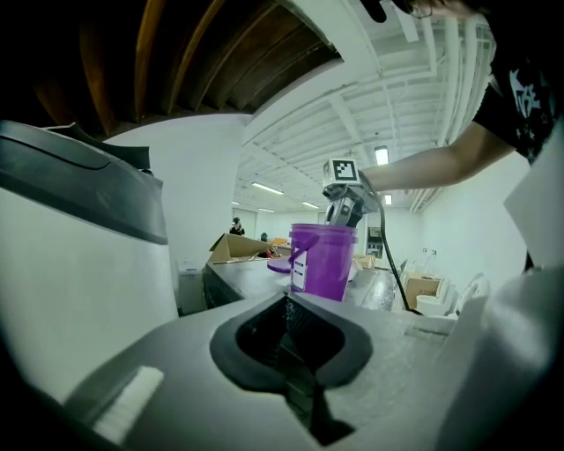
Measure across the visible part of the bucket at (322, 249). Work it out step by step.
Actual size ≈ 13.1 cm
Edge pixels: (290, 259), (350, 264)
Size in pixels = √((350 - 290)² + (264 - 259)²) = 60 px
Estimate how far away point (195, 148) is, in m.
1.073
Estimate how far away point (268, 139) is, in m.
2.114
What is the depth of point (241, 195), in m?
4.532
